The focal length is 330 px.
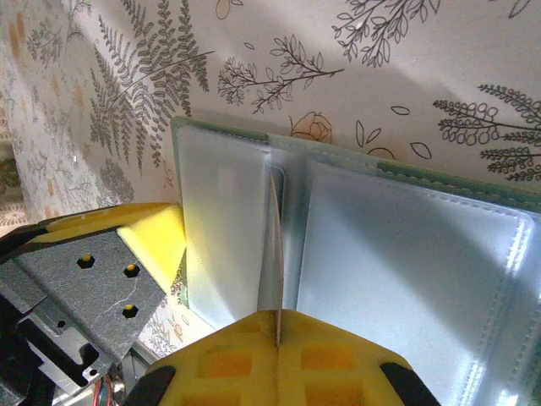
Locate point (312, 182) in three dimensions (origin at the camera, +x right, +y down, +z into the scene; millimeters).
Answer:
(13, -7, 106)

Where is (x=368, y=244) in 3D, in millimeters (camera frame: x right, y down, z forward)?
(28, 12, 97)

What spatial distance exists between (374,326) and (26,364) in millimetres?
127

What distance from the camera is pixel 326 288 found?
111mm

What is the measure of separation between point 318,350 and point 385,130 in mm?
60

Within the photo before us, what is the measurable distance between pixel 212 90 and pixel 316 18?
0.187 feet

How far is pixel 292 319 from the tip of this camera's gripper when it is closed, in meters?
0.012

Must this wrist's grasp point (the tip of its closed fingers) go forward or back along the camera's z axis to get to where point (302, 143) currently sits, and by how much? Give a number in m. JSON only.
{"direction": "forward", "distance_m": 0.019}

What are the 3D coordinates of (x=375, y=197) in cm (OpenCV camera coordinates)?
(2.9, -0.1, 9.2)

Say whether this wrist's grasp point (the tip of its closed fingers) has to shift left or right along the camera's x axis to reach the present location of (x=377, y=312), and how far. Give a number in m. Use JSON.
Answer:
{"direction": "right", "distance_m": 0.031}

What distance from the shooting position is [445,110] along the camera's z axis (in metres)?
0.081

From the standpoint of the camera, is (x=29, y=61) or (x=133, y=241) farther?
(x=29, y=61)

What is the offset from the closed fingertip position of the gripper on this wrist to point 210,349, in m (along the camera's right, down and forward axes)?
(-0.015, -0.004, -0.023)

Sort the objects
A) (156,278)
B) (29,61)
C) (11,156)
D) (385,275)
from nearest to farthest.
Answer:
1. (385,275)
2. (156,278)
3. (29,61)
4. (11,156)

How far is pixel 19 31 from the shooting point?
33.7cm

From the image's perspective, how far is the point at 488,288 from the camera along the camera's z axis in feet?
0.259

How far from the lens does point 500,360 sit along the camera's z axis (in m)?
0.081

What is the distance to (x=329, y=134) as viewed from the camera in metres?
0.105

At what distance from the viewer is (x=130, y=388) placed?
0.287 meters

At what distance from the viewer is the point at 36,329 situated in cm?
12.8

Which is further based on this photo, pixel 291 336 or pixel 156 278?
pixel 156 278

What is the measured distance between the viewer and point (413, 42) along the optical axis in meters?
0.083

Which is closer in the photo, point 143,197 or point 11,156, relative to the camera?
point 143,197

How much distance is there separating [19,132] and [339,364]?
1.693ft

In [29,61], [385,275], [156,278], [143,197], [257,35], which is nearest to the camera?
[385,275]

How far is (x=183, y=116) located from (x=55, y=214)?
0.308 metres

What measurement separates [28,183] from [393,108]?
0.521 metres
